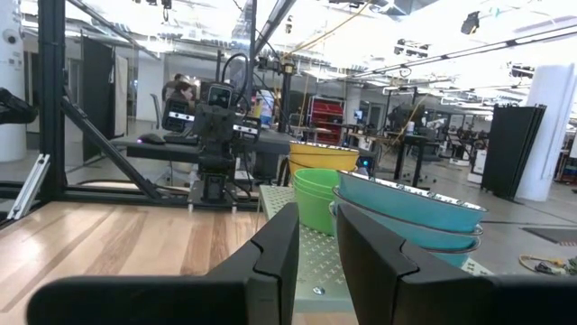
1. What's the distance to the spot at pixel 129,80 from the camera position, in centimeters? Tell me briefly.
From where the picture was taken, the spot at pixel 129,80 is about 432.7 centimeters away.
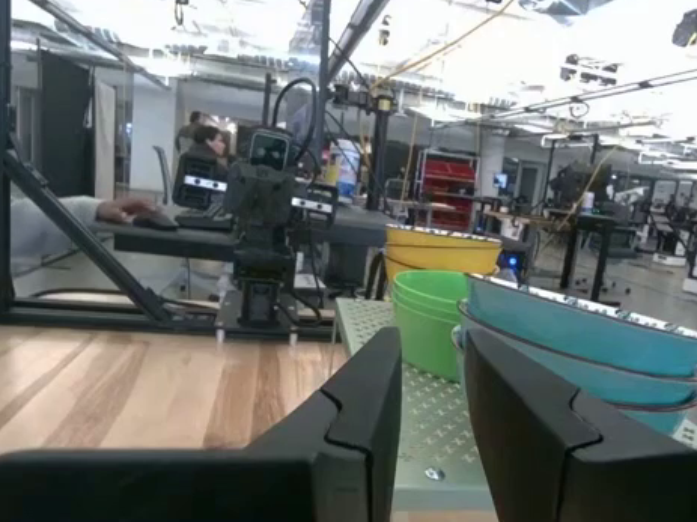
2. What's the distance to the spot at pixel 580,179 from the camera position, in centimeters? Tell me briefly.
From where the picture was taken, the spot at pixel 580,179 is about 469.5 centimeters away.
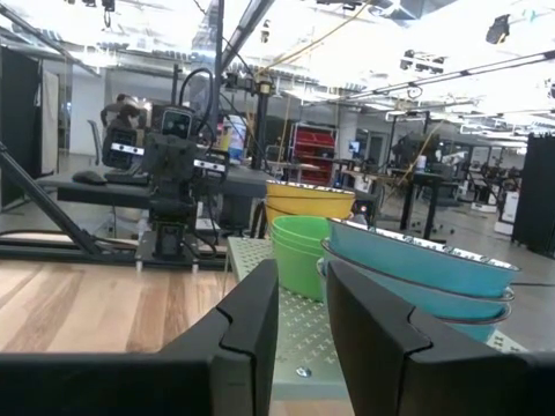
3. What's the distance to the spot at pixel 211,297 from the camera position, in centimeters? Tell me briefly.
From where the picture was taken, the spot at pixel 211,297 is about 63.7 centimeters away.
